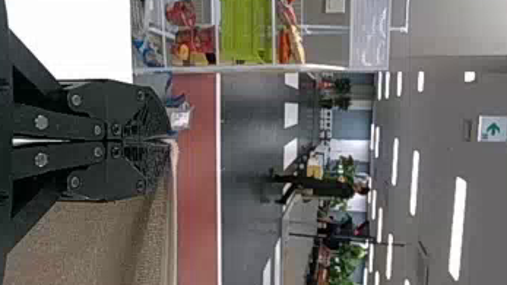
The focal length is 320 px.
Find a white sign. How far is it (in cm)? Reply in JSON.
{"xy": [493, 126], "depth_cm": 274.7}
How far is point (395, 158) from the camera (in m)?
8.561
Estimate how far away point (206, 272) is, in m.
3.114
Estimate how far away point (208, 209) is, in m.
3.123
